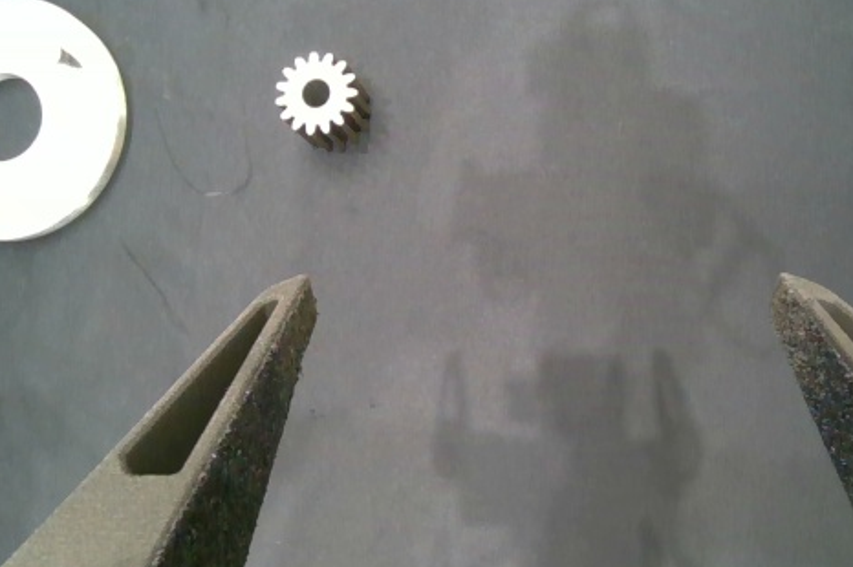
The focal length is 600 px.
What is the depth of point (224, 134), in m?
0.324
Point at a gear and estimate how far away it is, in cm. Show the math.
Position in the image: (323, 99)
Edges: (297, 130), (348, 70)
Size in pixels = √((348 - 297)² + (130 - 70)²) = 79 px
Physical size ≈ 3.9 cm
Depth = focal length × physical size / size in pixels = 600 × 3.9 / 79 = 29.6 cm
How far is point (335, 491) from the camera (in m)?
0.311
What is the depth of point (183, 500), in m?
0.074
